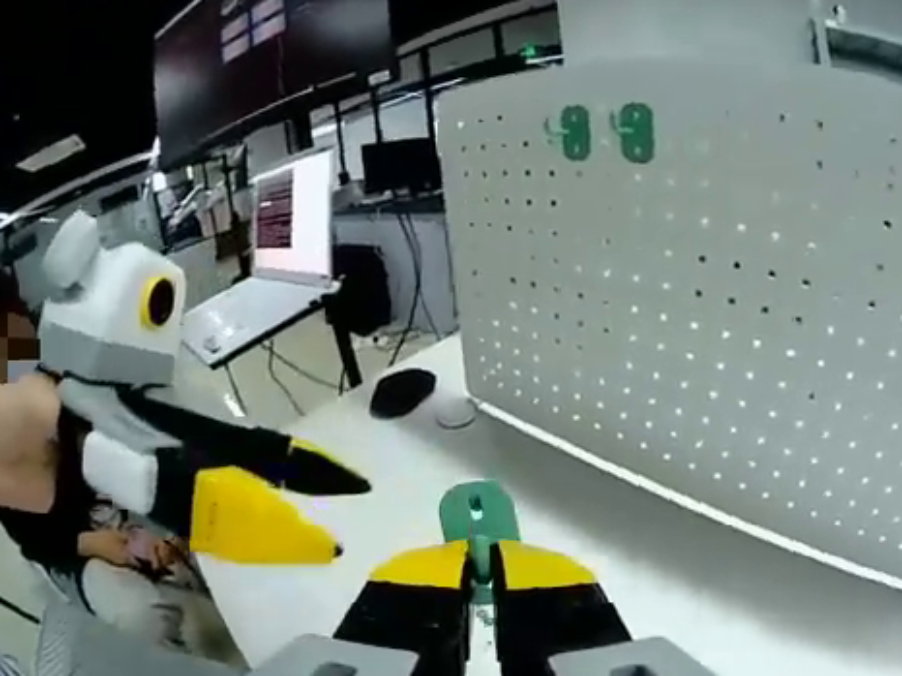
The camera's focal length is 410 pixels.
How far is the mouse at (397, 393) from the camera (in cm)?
57.3
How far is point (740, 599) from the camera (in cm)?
23.4
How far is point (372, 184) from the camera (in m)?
2.694
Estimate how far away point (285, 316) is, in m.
0.592
